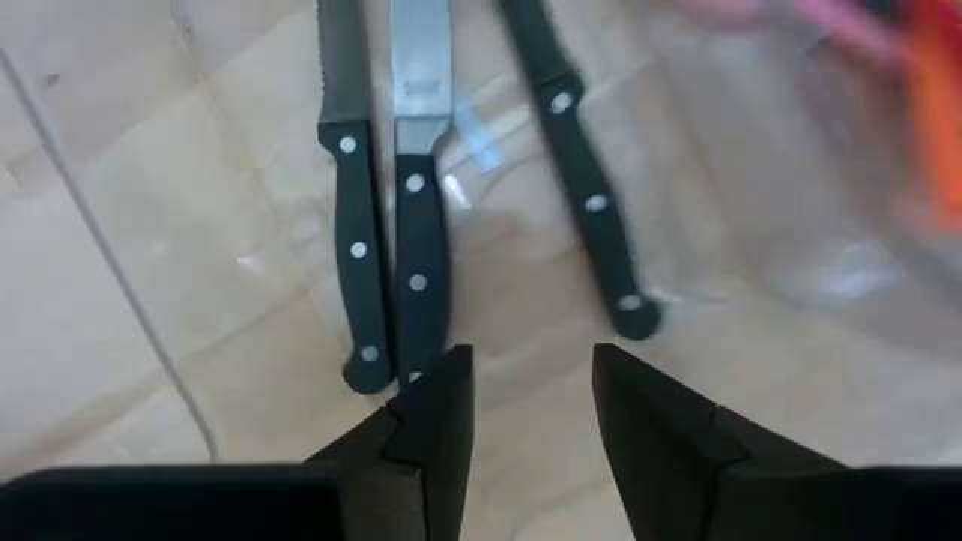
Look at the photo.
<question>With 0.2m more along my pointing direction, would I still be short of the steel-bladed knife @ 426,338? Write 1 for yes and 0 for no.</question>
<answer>0</answer>
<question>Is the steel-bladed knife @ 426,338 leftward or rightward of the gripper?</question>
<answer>left</answer>
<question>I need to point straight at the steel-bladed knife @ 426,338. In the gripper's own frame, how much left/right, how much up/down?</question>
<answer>0.032m to the left / 0.028m down</answer>
